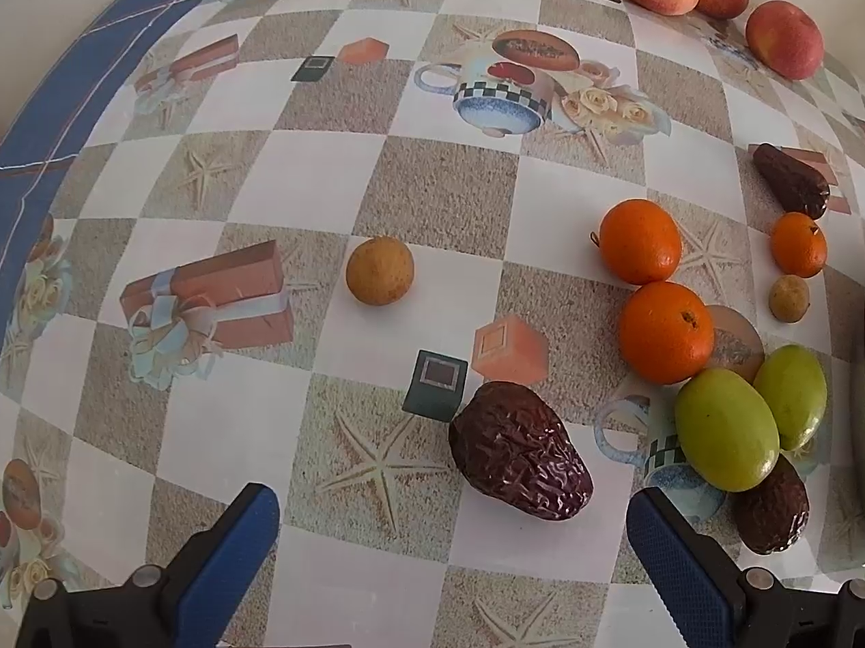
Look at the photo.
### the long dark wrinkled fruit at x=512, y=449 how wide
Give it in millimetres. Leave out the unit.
33

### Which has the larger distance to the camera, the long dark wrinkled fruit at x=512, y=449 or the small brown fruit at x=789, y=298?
small brown fruit

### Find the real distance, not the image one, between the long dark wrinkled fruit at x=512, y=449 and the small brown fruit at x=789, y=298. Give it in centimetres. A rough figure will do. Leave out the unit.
16

